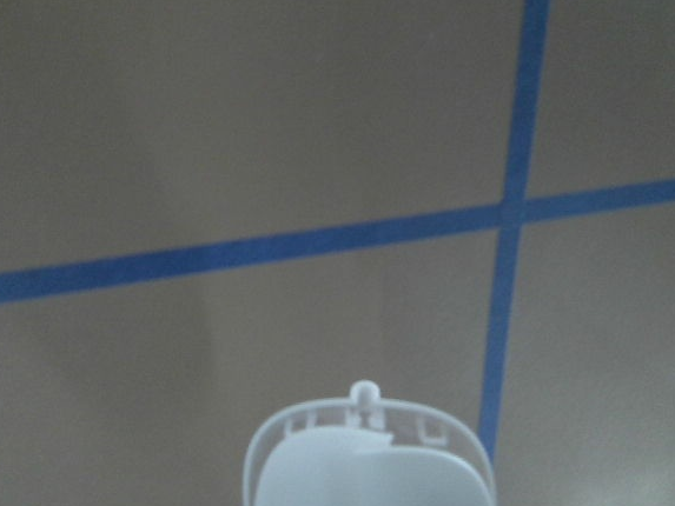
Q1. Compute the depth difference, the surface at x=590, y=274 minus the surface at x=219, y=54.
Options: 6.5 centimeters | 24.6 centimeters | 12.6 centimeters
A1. 6.5 centimeters

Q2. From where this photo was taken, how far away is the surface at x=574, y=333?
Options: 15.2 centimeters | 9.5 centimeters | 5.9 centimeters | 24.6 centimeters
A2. 24.6 centimeters

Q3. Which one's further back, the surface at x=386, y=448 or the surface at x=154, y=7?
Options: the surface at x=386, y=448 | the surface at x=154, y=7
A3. the surface at x=154, y=7

